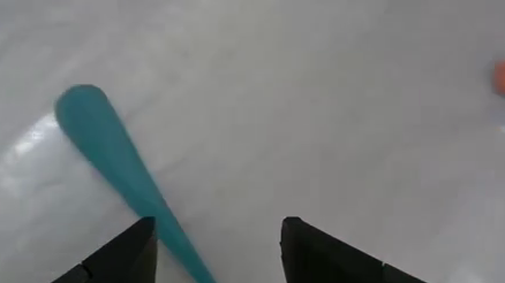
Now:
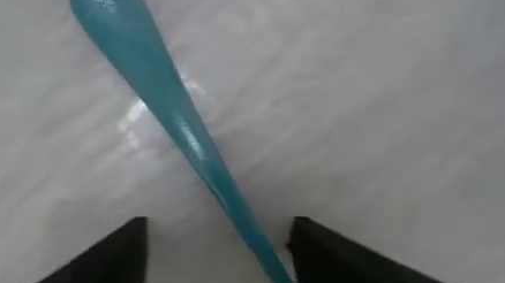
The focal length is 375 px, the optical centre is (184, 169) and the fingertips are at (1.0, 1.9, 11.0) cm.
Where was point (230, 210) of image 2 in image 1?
[195, 277]
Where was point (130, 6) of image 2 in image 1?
[107, 117]
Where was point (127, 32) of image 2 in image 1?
[105, 137]
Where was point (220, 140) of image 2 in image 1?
[185, 223]
